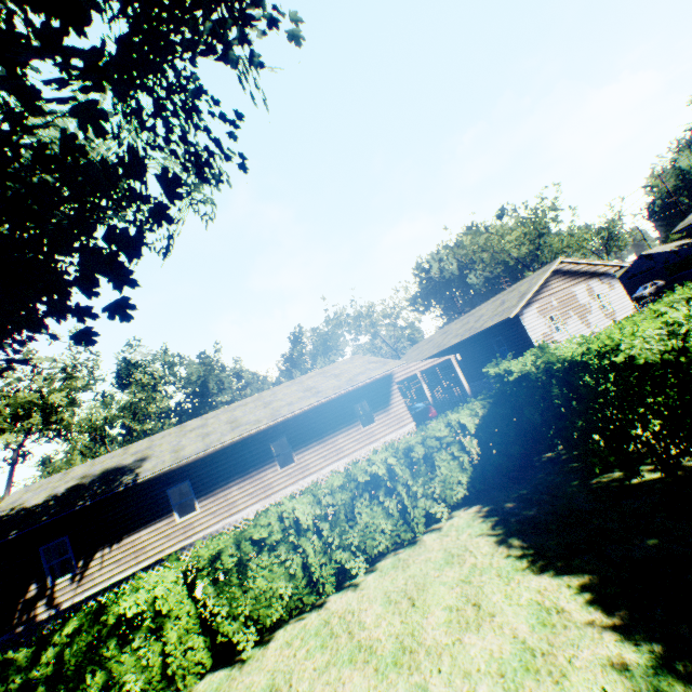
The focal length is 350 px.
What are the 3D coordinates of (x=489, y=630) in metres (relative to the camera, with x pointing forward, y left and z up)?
(5.00, -2.07, -4.11)

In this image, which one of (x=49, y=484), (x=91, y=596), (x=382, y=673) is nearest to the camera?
(x=382, y=673)

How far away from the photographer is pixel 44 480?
18.8 meters

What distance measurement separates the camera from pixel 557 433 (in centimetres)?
828

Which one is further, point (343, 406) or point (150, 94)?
point (343, 406)

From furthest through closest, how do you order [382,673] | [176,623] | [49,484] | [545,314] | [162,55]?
[545,314] > [49,484] > [176,623] > [162,55] > [382,673]

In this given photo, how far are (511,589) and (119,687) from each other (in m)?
7.20

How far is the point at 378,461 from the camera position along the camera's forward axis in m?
8.82

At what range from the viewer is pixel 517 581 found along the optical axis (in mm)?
5719

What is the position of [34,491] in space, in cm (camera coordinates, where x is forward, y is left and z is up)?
(1758, 1585, -739)

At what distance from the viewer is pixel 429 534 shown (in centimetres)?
861

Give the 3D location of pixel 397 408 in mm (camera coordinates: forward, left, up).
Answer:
(20547, -3050, -3692)

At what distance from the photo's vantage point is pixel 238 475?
17.2 meters

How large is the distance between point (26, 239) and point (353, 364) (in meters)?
18.1

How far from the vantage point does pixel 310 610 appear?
7.64m

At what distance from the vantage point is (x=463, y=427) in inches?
390

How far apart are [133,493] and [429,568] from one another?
47.4ft

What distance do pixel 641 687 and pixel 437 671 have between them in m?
2.35

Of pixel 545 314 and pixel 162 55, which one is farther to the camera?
pixel 545 314

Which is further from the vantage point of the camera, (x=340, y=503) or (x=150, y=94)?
(x=340, y=503)

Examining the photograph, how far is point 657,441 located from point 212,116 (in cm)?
1041

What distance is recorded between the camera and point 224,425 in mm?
18734

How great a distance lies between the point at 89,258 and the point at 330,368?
17.7 meters
